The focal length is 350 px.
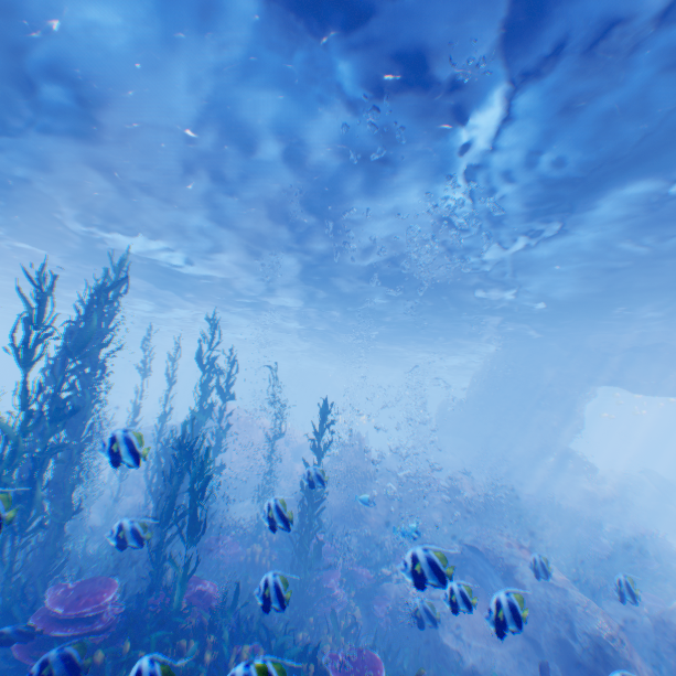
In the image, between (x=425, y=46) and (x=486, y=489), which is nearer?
(x=425, y=46)

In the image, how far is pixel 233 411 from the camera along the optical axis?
24.7 m

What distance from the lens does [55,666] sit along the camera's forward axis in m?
4.48

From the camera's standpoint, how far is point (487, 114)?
811 centimetres

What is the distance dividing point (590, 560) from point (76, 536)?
20751 mm

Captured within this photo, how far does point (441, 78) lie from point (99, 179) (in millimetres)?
11484

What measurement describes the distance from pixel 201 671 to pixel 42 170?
15087mm

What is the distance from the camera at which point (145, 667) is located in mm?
3092

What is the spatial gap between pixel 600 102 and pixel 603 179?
2880 millimetres

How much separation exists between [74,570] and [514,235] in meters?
17.8

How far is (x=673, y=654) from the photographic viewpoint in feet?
29.3

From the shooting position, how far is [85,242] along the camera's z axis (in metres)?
17.6

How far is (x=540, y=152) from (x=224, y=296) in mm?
20045

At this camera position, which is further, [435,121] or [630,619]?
[630,619]

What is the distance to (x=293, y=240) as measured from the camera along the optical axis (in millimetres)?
15187

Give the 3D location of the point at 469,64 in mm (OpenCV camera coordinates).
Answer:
(2617, -5453, 7038)

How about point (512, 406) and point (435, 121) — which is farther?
point (512, 406)

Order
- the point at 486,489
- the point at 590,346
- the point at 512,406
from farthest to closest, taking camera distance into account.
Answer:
1. the point at 512,406
2. the point at 590,346
3. the point at 486,489

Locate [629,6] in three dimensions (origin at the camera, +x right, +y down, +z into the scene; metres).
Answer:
(4.80, -5.48, 5.85)

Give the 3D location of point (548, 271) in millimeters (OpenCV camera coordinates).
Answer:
(9252, -2909, 15587)

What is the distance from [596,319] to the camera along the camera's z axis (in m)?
21.0

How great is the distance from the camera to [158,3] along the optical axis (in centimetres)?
649

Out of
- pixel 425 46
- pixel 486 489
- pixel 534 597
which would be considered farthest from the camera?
pixel 486 489
